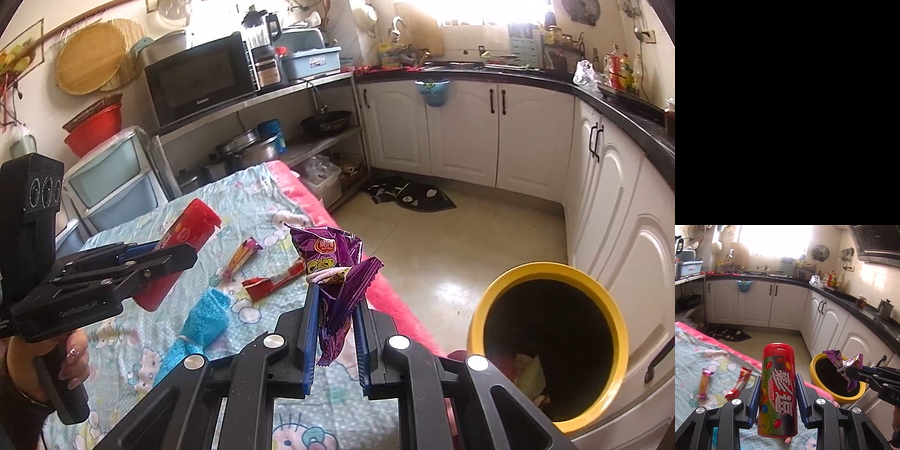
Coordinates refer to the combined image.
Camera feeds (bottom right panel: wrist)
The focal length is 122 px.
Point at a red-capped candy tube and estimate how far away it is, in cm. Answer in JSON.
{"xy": [778, 392], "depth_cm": 9.5}
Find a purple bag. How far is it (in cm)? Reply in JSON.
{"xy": [846, 365], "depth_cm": 16.5}
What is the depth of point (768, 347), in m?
0.125
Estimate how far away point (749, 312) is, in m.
1.431
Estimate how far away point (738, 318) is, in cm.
146.9
